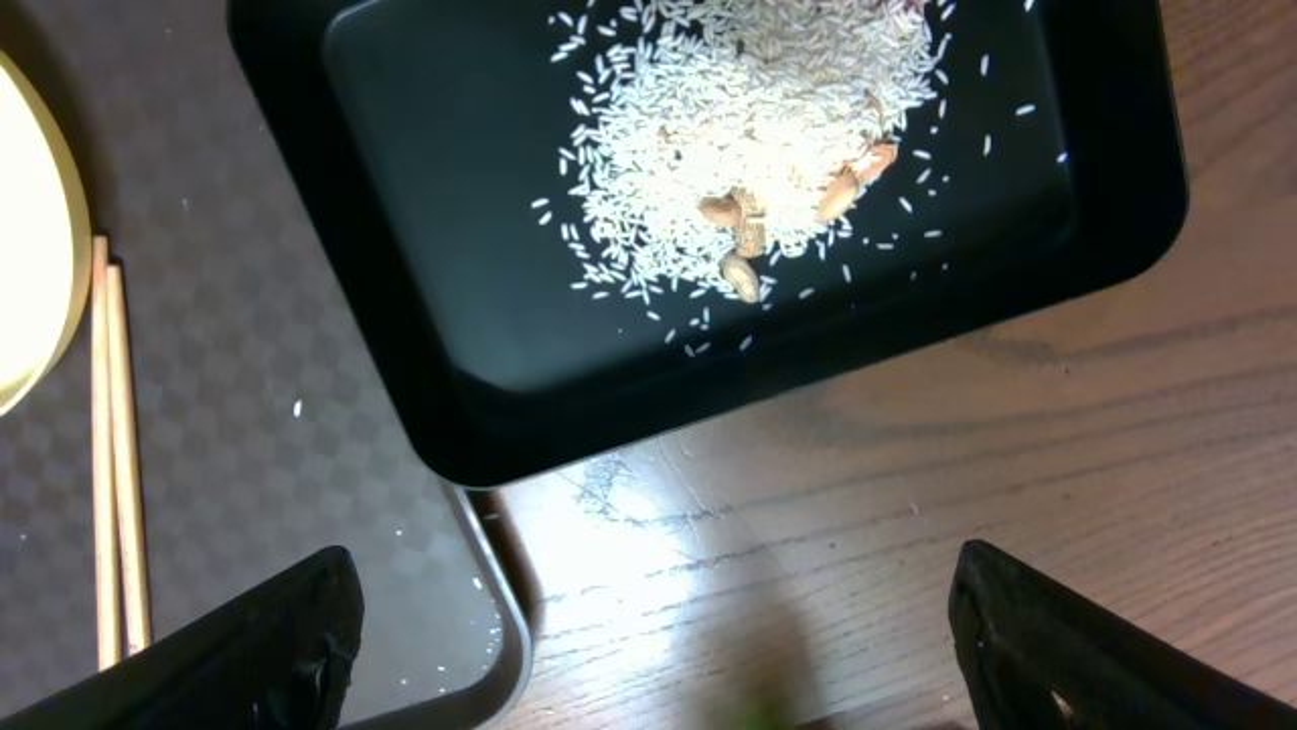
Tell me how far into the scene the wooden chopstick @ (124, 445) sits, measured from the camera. around 27.0 cm
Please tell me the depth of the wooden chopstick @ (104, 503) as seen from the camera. around 27.6 cm
